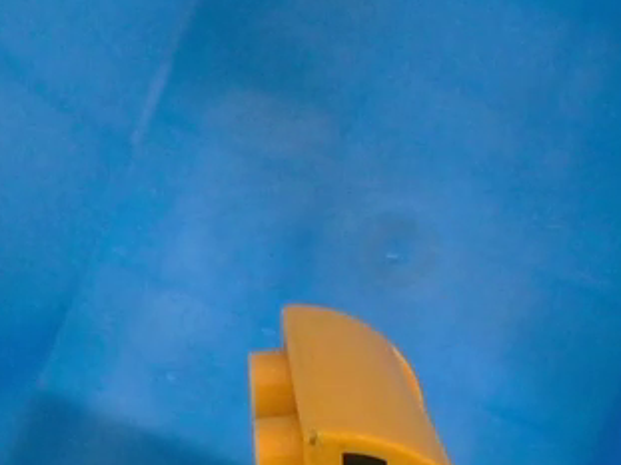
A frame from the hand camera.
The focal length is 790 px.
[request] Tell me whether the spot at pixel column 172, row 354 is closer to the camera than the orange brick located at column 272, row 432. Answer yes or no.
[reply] No.
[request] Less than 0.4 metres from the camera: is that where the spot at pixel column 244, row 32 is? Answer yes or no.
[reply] Yes.
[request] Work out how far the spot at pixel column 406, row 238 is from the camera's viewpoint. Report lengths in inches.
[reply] 7.0 inches.
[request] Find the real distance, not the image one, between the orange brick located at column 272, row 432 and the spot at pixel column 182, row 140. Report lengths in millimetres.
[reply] 109 millimetres.
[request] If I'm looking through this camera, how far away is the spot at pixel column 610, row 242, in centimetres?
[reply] 18.0 centimetres.
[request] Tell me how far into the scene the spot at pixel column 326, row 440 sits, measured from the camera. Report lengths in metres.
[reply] 0.070 metres.
